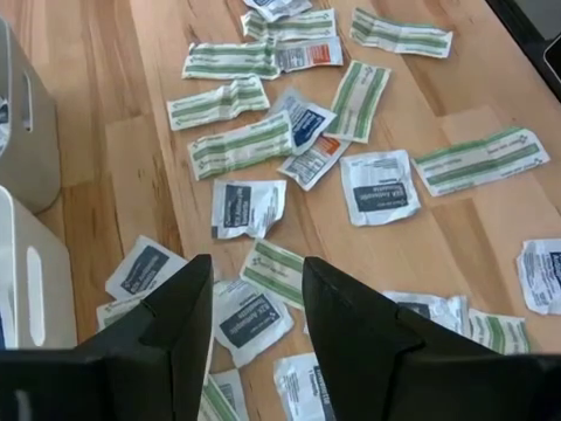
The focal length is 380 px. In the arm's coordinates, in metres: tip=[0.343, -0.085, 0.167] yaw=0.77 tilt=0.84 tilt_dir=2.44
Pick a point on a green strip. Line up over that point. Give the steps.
Green strip: at (262, 280)
Where the gripper would land: (271, 354)
Offset right in the image ≈ -0.004 m
Offset up in the image ≈ 0.047 m
Image right, in the arm's axes = (cos(yaw), sin(yaw)) = (cos(0.77), sin(0.77)) = (0.718, 0.696)
Image up, in the arm's axes = (-sin(yaw), cos(yaw)) = (-0.696, 0.718)
Move = offset right × image right + offset up × image up = -0.004 × (0.718, 0.696) + 0.047 × (-0.696, 0.718) = (-0.036, 0.031) m
New position = tip + move = (0.343, -0.085) + (-0.036, 0.031) = (0.307, -0.054) m
Distance to move = √((-0.036)² + 0.031²) = 0.048 m
Lined up already (within 0.02 m)? 0.048 ≥ 0.02, so no
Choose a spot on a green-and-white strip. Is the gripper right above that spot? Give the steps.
Green-and-white strip: at (482, 161)
Where the gripper would land: (271, 354)
Offset right in the image ≈ 0.164 m
Offset up in the image ≈ 0.132 m
Image right, in the arm's axes = (cos(yaw), sin(yaw)) = (cos(0.77), sin(0.77)) = (0.718, 0.696)
Image up, in the arm's axes = (-sin(yaw), cos(yaw)) = (-0.696, 0.718)
Move = offset right × image right + offset up × image up = 0.164 × (0.718, 0.696) + 0.132 × (-0.696, 0.718) = (0.026, 0.209) m
New position = tip + move = (0.343, -0.085) + (0.026, 0.209) = (0.369, 0.124) m
Distance to move = √(0.026² + 0.209²) = 0.211 m
Lined up (within 0.02 m)? 0.211 ≥ 0.02, so no
